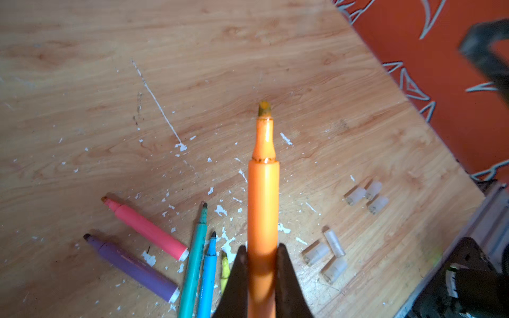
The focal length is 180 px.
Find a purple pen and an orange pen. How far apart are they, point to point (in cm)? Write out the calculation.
Purple pen: at (138, 269), depth ≈ 20.0 cm
Orange pen: at (264, 166), depth ≈ 7.8 cm
Gap across the image ≈ 18.1 cm
Depth gap = 20.0 - 7.8 = 12.2 cm
Total distance = sqrt(gap across the image^2 + depth gap^2) = sqrt(18.1^2 + 12.2^2) = 21.8 cm
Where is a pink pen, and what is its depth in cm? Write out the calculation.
Pixel: (154, 234)
Edge pixels: (102, 197), (187, 256)
Apparent span = sqrt((187 - 102)^2 + (256 - 197)^2) = 103 px
Real span ≈ 12.4 cm
Distance from the camera = focal length * real span / apparent span = 180 * 12.4 / 103 = 21.7 cm
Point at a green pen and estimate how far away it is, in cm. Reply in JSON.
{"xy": [188, 296], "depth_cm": 20.1}
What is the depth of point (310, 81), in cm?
39.5
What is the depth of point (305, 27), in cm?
46.3
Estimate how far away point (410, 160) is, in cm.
38.2
